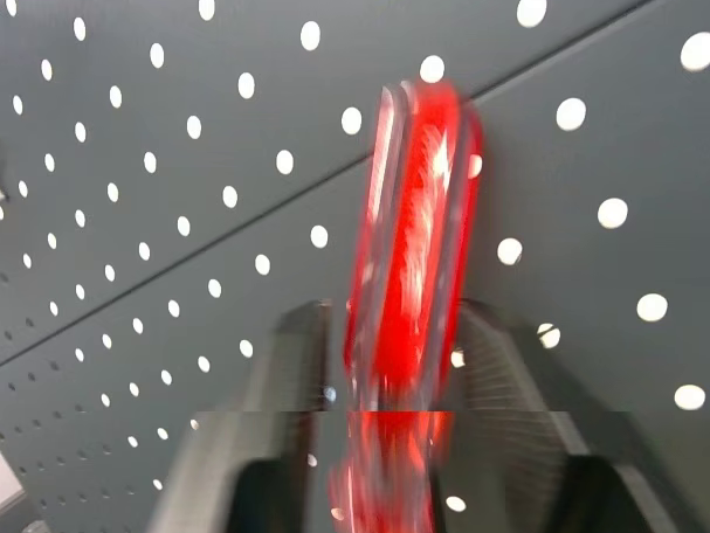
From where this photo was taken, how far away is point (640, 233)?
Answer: about 10.2 centimeters
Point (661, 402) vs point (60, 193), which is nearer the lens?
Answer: point (661, 402)
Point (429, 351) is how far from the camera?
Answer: about 9.8 centimeters
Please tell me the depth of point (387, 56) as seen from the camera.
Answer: about 11.8 centimeters
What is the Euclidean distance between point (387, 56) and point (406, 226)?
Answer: about 4.8 centimeters
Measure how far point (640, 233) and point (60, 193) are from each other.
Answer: about 20.6 centimeters
